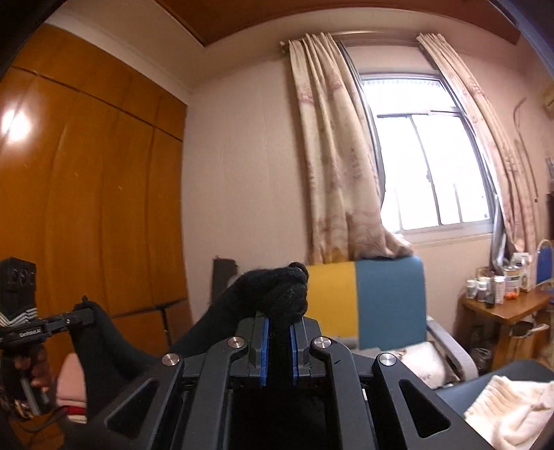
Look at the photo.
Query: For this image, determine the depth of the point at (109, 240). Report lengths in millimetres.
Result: Estimated at 964 millimetres.
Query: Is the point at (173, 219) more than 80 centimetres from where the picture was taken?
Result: Yes.
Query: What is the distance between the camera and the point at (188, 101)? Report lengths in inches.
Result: Roughly 66.5 inches.
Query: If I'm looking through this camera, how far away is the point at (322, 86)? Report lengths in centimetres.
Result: Estimated at 113.1 centimetres.
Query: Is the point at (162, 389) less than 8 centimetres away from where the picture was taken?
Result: Yes.
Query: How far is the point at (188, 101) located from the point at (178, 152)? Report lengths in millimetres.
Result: The distance is about 652 millimetres.
